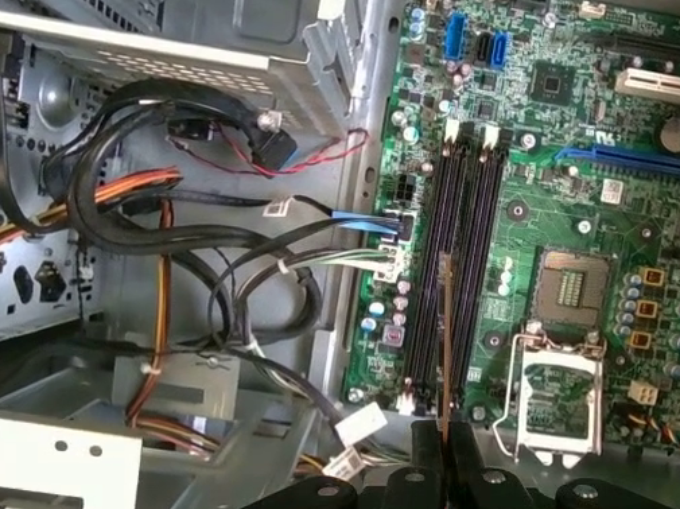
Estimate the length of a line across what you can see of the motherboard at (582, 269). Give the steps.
True span: about 24.8 cm
Edges: (555, 453), (622, 7)
Apparent span = sqrt((622 - 555)^2 + (453 - 7)^2) = 451 px
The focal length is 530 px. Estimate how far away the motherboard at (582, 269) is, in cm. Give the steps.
Distance = focal length * true span / apparent span = 530 * 24.8 / 451 = 29.1 cm
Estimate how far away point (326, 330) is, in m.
0.31
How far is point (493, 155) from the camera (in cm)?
28.5
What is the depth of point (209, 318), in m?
0.25
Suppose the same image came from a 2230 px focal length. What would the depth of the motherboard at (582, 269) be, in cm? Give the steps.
Distance = focal length * true span / apparent span = 2230 * 24.8 / 451 = 122.6 cm
